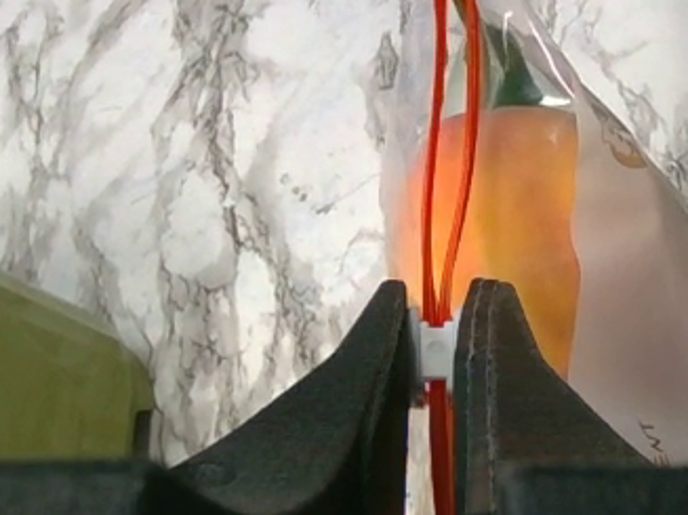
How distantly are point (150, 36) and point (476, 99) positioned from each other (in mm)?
497

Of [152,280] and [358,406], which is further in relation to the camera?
[152,280]

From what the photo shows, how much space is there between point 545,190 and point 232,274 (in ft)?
1.16

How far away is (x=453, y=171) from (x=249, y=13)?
444 mm

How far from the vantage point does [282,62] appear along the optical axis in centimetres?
54.8

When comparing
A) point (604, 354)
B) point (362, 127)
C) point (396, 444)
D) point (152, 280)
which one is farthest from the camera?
point (152, 280)

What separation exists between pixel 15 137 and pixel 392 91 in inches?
11.45

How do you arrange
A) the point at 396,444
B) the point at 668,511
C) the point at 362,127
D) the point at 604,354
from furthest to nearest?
1. the point at 362,127
2. the point at 604,354
3. the point at 396,444
4. the point at 668,511

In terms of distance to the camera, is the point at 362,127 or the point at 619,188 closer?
the point at 619,188

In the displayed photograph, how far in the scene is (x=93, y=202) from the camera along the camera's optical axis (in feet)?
1.92

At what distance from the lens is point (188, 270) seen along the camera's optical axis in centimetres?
52.4

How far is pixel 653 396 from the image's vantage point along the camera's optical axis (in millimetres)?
171

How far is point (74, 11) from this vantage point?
0.68 metres

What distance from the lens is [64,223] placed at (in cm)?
59.1

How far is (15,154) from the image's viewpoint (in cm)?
64.5

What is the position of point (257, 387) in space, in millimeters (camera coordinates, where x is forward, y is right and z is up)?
(470, -40, -64)

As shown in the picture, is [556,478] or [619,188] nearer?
[556,478]

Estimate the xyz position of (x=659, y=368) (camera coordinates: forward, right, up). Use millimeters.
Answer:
(173, 62, -22)

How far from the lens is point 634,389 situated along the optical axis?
0.17m

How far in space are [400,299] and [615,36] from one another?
0.34 m

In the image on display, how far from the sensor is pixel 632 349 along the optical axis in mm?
170

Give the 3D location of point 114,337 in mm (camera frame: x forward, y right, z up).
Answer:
(492, -114, -40)
